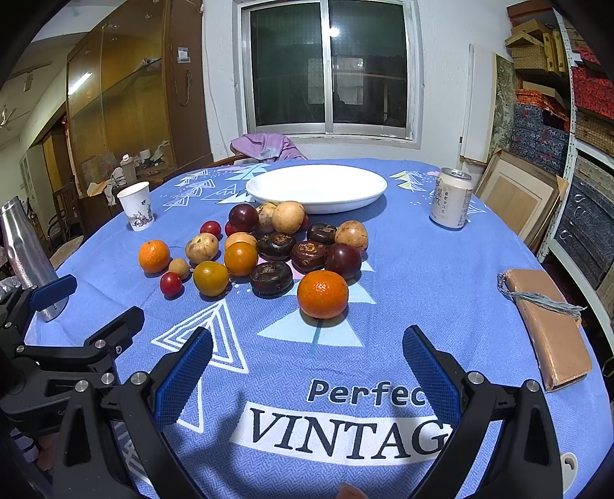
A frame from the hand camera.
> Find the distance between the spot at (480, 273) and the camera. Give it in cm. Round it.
About 24 centimeters.
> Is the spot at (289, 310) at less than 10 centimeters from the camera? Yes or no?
No.
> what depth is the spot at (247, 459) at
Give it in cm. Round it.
About 11 centimeters.
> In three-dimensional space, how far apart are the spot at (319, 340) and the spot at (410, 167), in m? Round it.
About 0.58 meters.
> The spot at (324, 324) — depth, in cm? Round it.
About 20 centimeters.
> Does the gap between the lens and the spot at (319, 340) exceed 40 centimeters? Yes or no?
No.
